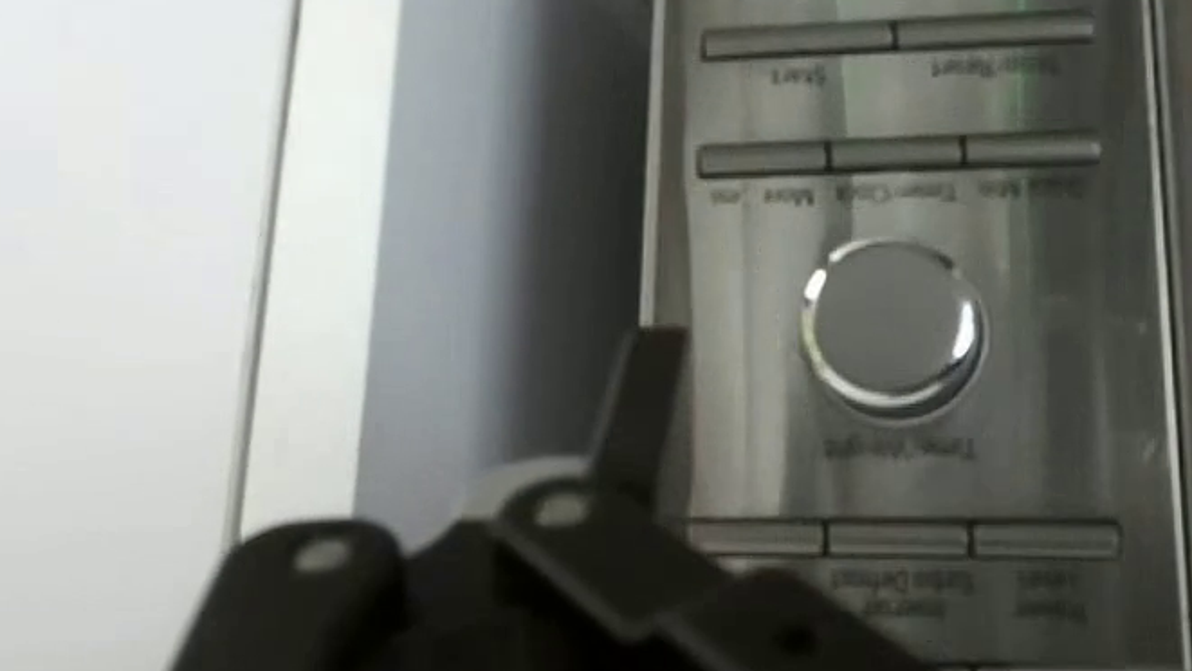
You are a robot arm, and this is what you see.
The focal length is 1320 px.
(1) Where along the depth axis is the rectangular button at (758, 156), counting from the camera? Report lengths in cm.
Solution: Approximately 22 cm.
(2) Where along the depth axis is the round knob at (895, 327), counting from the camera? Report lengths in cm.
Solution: Approximately 20 cm.
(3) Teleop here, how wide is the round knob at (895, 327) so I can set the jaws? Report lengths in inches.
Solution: Approximately 1 in.
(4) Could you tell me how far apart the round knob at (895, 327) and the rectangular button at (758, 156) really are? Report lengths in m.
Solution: Approximately 0.04 m.
